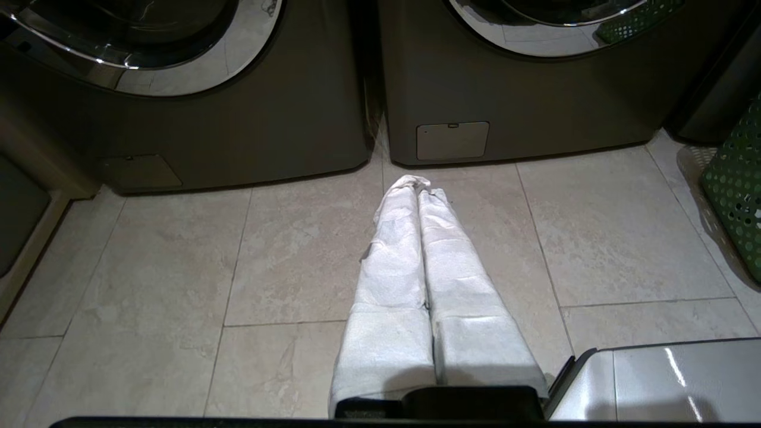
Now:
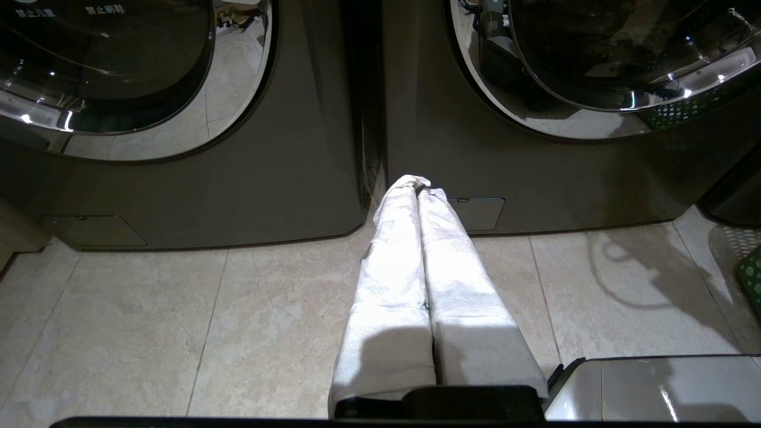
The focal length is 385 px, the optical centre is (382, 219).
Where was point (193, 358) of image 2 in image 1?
[228, 271]
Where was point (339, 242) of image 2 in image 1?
[348, 177]
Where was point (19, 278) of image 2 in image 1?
[76, 219]
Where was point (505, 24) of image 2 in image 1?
out of view
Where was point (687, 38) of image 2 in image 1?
out of view
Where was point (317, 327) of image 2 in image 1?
[333, 243]
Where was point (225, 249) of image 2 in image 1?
[249, 188]
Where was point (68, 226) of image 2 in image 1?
[117, 168]
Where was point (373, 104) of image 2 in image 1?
[371, 43]
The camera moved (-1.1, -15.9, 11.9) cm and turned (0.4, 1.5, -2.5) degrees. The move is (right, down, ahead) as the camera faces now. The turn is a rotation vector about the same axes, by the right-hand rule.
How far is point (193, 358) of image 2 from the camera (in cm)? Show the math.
In image 1: (228, 271)
Lens distortion: small
Corrected for the turn = (228, 271) rotated by (-0.4, -1.5, 2.5) degrees = (214, 267)
Disparity in y = 267 - 358 = -91 px
Pixels from centre = 267 - 219 = 48 px
Depth = (focal length * move down - pixels from centre * move ahead) / disparity = (385 * (-15.9) - 48 * 11.9) / (-91) = (-6121.5 - 571.2) / (-91) = -6692.7 / (-91) = 73.5 cm
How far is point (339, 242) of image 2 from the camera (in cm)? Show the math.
In image 1: (348, 177)
Lens distortion: small
Corrected for the turn = (348, 177) rotated by (-0.4, -1.5, 2.5) degrees = (340, 178)
Disparity in y = 178 - 242 = -64 px
Pixels from centre = 178 - 219 = -41 px
Depth = (focal length * move down - pixels from centre * move ahead) / disparity = (385 * (-15.9) - (-41) * 11.9) / (-64) = (-6121.5 - (-487.9)) / (-64) = -5633.6 / (-64) = 88.0 cm
